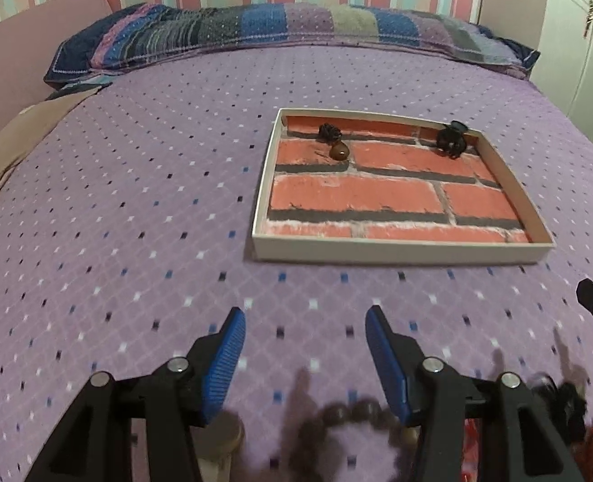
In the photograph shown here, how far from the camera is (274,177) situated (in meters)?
0.323

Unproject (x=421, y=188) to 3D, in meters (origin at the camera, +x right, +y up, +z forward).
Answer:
(0.152, 0.064, 0.312)

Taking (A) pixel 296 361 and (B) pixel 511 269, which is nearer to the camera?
(A) pixel 296 361

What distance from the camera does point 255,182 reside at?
1.045 ft

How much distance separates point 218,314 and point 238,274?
0.134 ft

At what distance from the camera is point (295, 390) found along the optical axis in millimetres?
177

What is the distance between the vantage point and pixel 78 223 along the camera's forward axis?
28.7cm

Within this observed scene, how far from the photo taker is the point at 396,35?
76.4 centimetres

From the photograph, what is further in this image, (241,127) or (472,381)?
(241,127)

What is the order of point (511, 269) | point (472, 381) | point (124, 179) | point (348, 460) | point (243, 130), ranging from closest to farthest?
point (472, 381) < point (348, 460) < point (511, 269) < point (124, 179) < point (243, 130)

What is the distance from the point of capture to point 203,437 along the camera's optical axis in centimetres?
13.1

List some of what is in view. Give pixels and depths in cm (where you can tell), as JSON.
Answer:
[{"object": "striped pillow", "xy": [285, 32], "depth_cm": 76.6}, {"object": "dark bead bracelet", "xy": [348, 452]}, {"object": "shallow white tray", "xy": [398, 253], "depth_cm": 22.9}]

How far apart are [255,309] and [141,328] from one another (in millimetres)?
103

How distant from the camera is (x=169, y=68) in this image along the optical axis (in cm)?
72.9

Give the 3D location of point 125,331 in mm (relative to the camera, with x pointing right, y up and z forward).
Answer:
(-150, -79, 201)

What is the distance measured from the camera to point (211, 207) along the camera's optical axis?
11.66 inches

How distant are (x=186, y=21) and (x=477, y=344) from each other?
128.6 centimetres

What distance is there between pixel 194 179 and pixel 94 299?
0.623 feet
